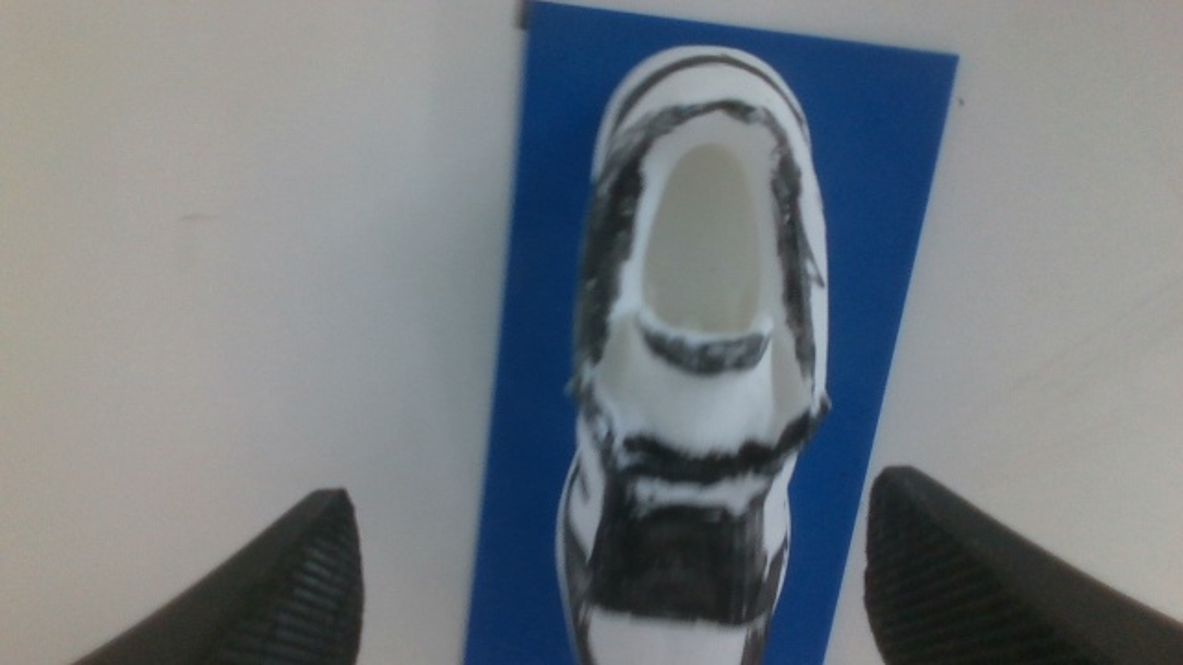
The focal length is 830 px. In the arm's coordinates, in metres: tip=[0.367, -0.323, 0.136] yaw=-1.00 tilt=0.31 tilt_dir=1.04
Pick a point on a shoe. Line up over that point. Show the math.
Shoe: pixel (694, 333)
Spot straight below the gripper: (645, 475)
Error right in the image ≈ 0.010 m
Error up in the image ≈ 0.026 m
Image right, in the arm's axes = (cos(yaw), sin(yaw)) = (cos(-1.00), sin(-1.00)) = (0.540, -0.841)
Image up, in the arm's axes = (-sin(yaw), cos(yaw)) = (0.841, 0.540)
Move = error right · image right + error up · image up = 0.010 · (0.540, -0.841) + 0.026 · (0.841, 0.540) = (0.027, 0.006) m
New position = tip + move = (0.367, -0.323) + (0.027, 0.006) = (0.394, -0.317) m
Length of the move = √(0.027² + 0.006²) = 0.028 m
Already lined up (within 0.02 m)? 0.028 ≥ 0.02, so no
